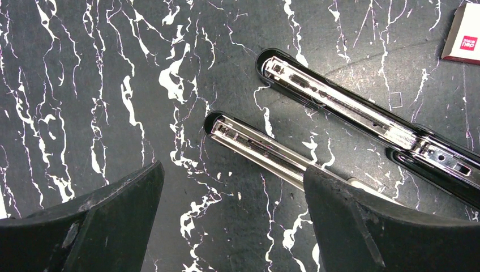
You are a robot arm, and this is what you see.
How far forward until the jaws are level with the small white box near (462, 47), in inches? 3.5 in.
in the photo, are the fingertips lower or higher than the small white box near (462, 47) Lower.
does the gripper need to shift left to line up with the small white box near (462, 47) Nope.
